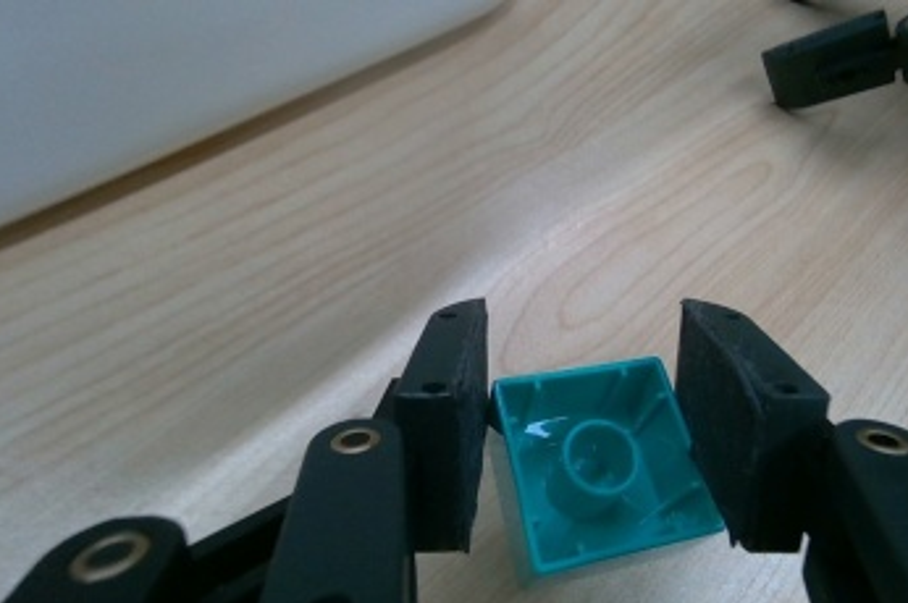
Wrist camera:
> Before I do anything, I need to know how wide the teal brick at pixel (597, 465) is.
It's about 3.3 cm across.
